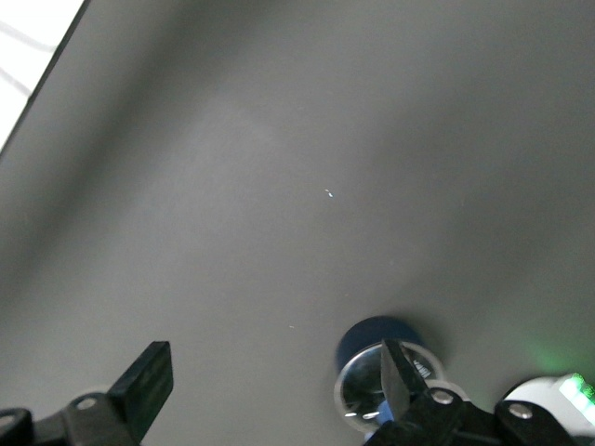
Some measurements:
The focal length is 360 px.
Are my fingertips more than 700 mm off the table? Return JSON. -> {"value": false}
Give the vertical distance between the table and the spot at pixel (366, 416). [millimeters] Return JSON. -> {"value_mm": 75}
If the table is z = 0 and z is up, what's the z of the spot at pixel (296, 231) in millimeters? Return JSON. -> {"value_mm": 0}
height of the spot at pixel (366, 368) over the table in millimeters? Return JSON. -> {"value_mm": 63}
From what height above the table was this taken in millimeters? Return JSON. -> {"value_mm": 557}
